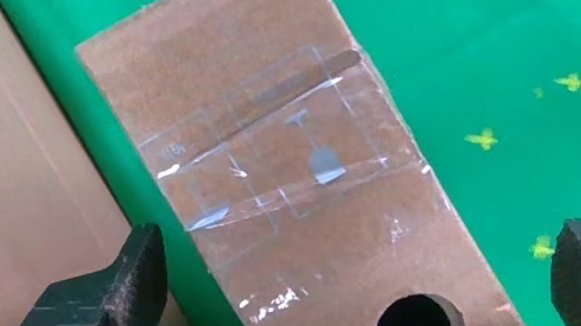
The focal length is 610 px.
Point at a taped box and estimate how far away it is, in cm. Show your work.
Location: (233, 70)
Endpoints: (239, 314), (443, 190)
Span in the image = √((443 − 239)² + (314 − 190)²) = 239 px
Real span ≈ 5.6 cm
Depth = focal length × real span / span in the image = 610 × 5.6 / 239 = 14.3 cm
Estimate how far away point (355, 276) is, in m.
0.14
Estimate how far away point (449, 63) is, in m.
0.37
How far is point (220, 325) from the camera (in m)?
0.38
